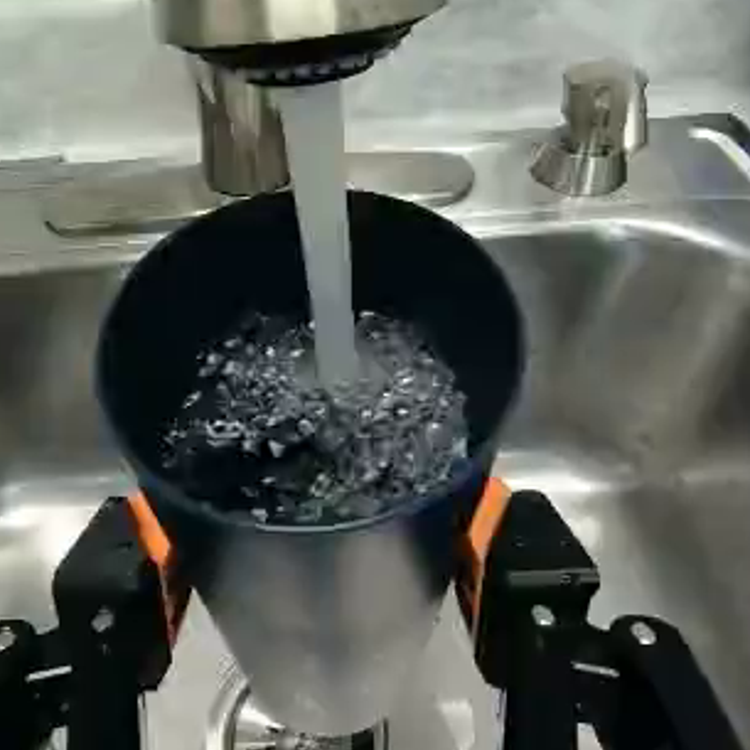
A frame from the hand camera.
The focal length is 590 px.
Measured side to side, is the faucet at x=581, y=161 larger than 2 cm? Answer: yes
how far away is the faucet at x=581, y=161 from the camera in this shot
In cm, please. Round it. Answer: about 33 cm
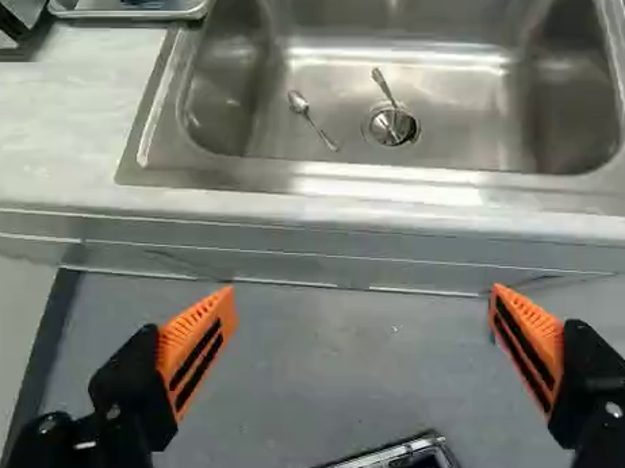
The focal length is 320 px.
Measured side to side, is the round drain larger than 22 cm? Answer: no
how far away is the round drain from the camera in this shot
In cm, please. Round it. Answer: about 60 cm
